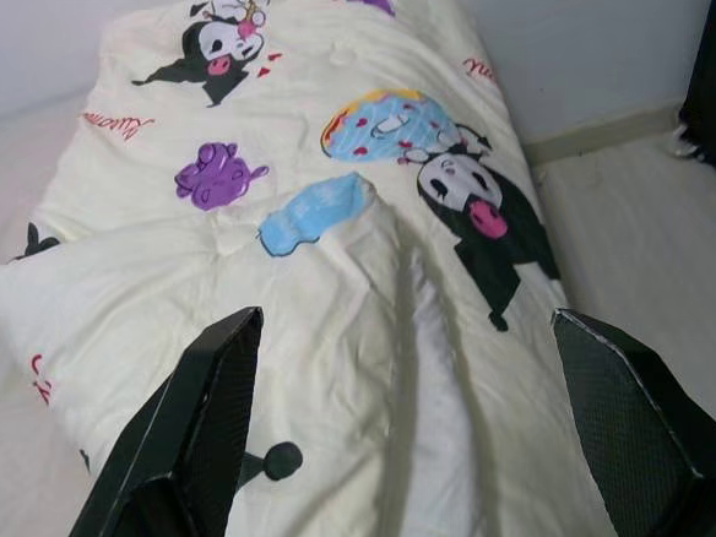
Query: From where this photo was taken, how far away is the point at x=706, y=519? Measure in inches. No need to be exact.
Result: 3 inches
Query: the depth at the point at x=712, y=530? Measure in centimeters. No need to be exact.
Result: 7 centimeters
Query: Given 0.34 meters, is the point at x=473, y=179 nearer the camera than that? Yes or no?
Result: No
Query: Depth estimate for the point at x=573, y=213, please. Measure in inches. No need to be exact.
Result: 37 inches
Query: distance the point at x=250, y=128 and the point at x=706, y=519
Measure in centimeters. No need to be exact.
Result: 56 centimeters
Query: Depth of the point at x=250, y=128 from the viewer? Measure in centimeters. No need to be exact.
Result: 56 centimeters
